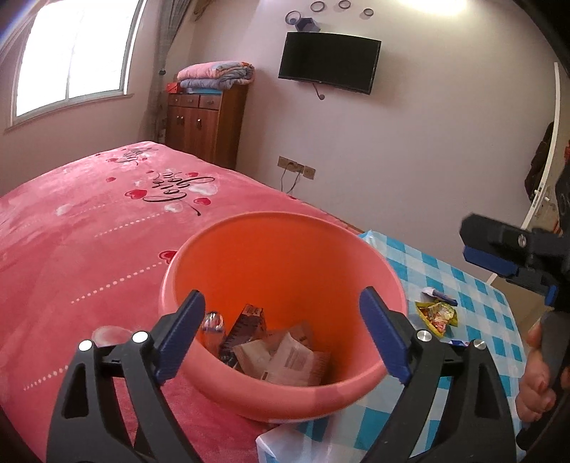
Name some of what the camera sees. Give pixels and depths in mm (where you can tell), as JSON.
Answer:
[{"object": "orange-pink basin", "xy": [249, 246], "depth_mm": 267}, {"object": "white plastic bag", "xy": [290, 361], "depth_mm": 202}, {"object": "wooden cabinet", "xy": [207, 125], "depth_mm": 1686}, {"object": "pink bedspread", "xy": [89, 221]}]

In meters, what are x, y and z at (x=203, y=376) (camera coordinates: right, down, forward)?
(-0.042, 0.077, 0.093)

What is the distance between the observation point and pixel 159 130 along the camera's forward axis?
2.075 meters

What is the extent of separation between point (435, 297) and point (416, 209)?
1.230m

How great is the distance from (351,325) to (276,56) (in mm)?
1954

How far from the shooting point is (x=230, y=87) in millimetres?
1429

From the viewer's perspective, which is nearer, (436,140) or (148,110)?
(436,140)

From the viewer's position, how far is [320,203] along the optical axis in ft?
5.775

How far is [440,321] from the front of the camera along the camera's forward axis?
27.9 centimetres

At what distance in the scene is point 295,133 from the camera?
1.620m

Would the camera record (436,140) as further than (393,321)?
Yes

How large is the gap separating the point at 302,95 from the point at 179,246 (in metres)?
1.503

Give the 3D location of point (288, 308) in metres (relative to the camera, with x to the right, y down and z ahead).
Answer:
(0.010, 0.115, 0.317)

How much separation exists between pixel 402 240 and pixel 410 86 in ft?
3.676

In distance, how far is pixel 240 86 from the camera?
1566 millimetres

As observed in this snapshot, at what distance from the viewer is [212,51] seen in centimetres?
165.2

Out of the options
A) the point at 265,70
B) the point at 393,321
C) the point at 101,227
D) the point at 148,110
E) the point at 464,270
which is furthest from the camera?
the point at 148,110

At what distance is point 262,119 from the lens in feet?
5.654
